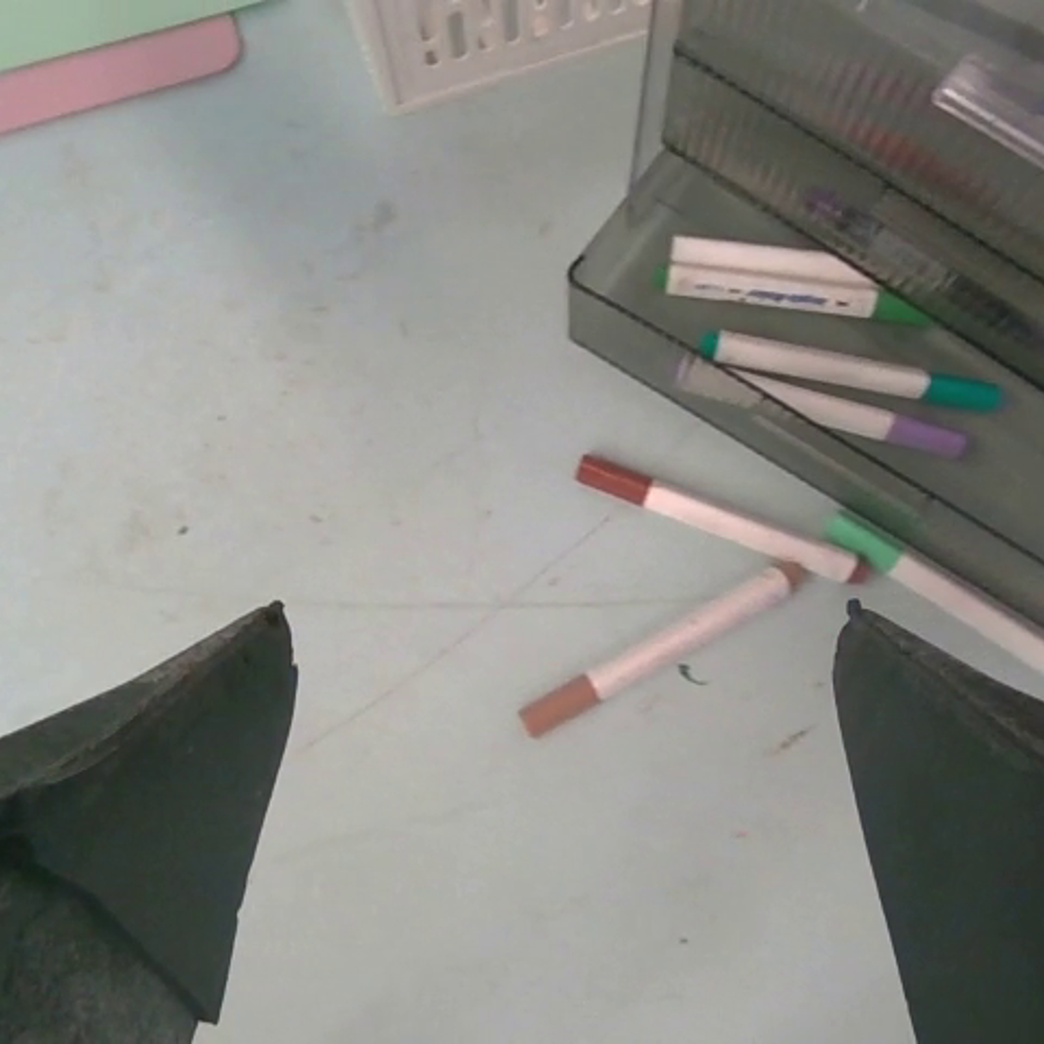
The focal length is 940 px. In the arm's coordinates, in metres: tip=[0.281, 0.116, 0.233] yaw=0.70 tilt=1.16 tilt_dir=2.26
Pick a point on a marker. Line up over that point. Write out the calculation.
Marker: pixel (773, 586)
Going straight down, the gripper lands at: (555, 716)
Error right in the image ≈ 0.085 m
Error up in the image ≈ 0.050 m
Image right, in the arm's axes = (cos(yaw), sin(yaw)) = (cos(0.70), sin(0.70)) = (0.765, 0.644)
Image up, in the arm's axes = (-sin(yaw), cos(yaw)) = (-0.644, 0.765)
Move = error right * image right + error up * image up = 0.085 * (0.765, 0.644) + 0.050 * (-0.644, 0.765) = (0.033, 0.093) m
Goal = tip + move = (0.281, 0.116) + (0.033, 0.093) = (0.314, 0.209) m
Distance to move = sqrt(0.033^2 + 0.093^2) = 0.099 m
Lined up before moving (within 0.02 m)? 0.099 >= 0.02, so no
